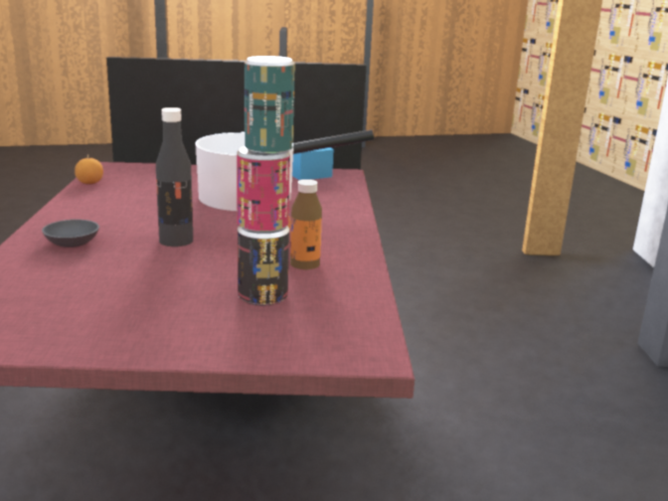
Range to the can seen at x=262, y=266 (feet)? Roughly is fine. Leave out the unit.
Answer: 3
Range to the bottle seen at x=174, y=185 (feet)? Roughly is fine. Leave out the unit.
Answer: 4
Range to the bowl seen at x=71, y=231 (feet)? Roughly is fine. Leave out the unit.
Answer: 4
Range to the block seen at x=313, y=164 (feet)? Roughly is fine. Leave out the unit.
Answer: 5
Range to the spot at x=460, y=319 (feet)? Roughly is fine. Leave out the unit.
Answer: 8
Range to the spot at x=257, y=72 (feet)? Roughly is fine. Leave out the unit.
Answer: 3
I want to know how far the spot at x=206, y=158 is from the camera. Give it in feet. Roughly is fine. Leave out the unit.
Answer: 5
